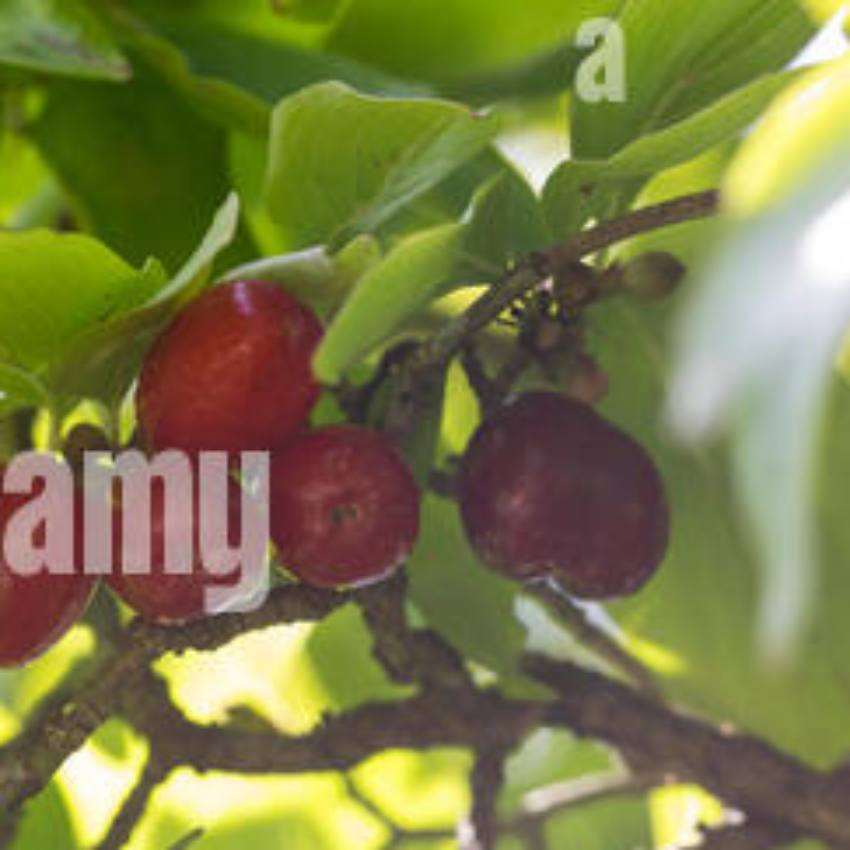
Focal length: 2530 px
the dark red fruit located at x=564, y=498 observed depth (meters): 0.19
